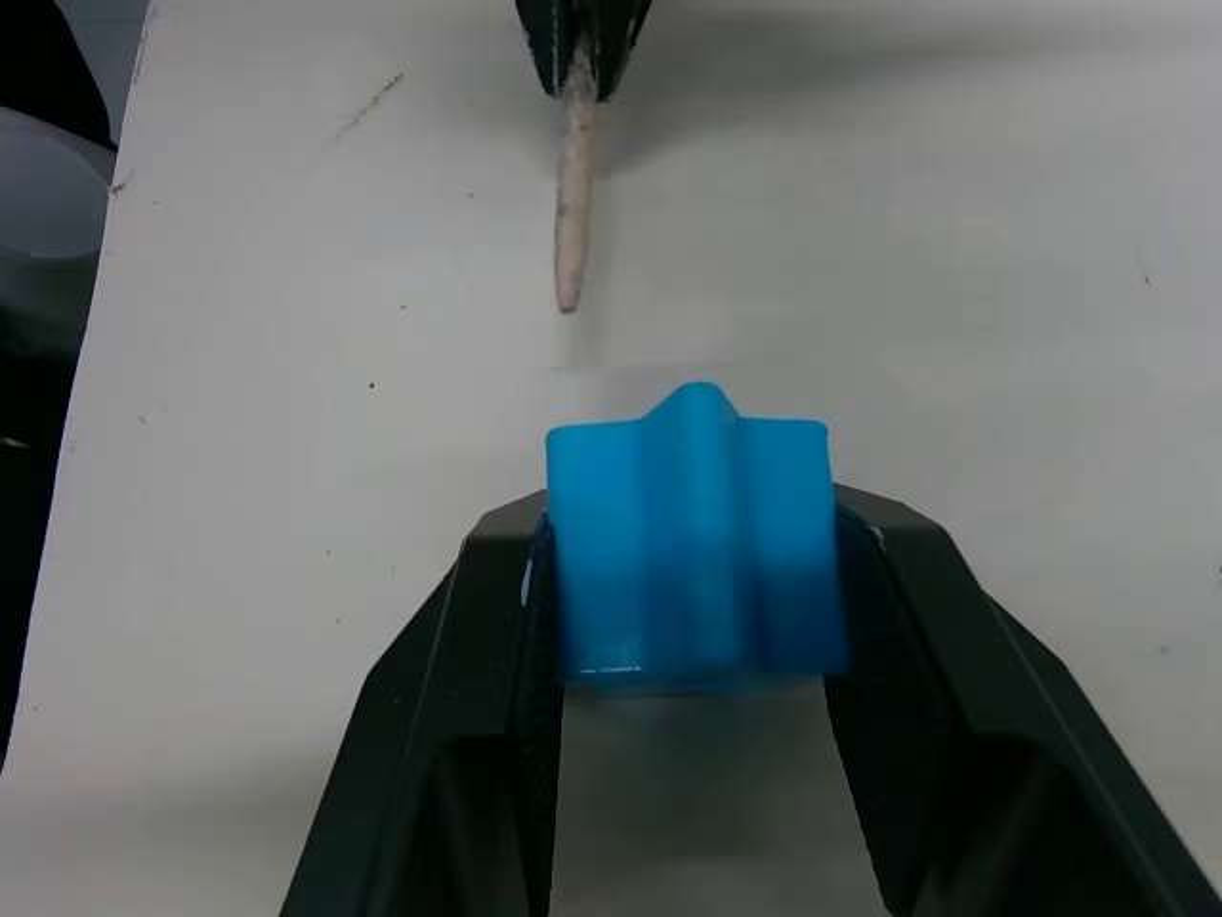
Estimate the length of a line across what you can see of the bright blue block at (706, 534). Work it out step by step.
Physical span ≈ 3.0 cm
Edges: (556, 546), (834, 525)
Span in the image = √((834 − 556)² + (546 − 525)²) = 279 px
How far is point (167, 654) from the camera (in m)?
0.096
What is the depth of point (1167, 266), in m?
0.123
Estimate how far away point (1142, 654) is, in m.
0.097
